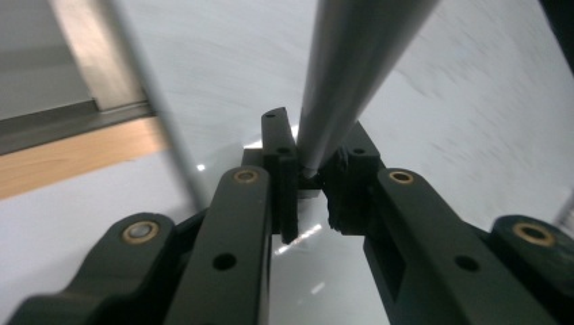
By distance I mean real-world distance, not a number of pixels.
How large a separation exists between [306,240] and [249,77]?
0.238 feet

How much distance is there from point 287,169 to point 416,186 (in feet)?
0.115

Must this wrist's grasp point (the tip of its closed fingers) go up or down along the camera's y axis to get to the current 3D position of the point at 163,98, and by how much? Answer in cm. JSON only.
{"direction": "up", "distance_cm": 1.9}

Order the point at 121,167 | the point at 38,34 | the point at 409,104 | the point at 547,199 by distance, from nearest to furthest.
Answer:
the point at 409,104 < the point at 547,199 < the point at 121,167 < the point at 38,34

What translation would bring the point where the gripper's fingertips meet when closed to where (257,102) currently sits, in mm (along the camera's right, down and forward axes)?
(-17, -21, 17)

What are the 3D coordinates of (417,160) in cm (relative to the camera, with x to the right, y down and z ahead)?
(7.3, -0.1, 16.4)

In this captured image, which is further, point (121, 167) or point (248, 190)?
point (121, 167)

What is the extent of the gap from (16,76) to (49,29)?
0.750 feet

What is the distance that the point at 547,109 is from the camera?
10.14 inches

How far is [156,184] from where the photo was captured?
0.264 metres

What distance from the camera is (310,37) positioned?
0.146 metres

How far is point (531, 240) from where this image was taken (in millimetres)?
60

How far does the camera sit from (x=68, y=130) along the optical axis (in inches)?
51.05

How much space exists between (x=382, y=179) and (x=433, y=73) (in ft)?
0.471

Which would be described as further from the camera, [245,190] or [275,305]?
[275,305]

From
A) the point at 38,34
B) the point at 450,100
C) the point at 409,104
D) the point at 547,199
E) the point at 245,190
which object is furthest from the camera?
the point at 38,34

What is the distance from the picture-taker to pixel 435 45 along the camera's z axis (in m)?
0.197

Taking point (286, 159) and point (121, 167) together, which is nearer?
point (286, 159)

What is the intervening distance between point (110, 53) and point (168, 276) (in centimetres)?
228.2

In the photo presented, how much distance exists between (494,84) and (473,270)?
0.739 feet

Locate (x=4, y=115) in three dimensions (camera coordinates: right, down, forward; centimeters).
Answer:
(-115.5, -19.2, 119.4)

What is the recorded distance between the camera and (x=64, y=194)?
9.68 inches

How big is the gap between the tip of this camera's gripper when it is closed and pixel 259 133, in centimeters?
2.3

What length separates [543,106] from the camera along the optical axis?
0.255 m

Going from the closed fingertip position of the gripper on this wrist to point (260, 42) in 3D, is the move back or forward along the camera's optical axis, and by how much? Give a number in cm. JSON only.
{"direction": "forward", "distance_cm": 2.4}

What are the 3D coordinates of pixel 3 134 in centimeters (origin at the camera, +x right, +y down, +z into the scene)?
(-119.0, -11.8, 122.5)

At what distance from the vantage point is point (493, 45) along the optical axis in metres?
0.237
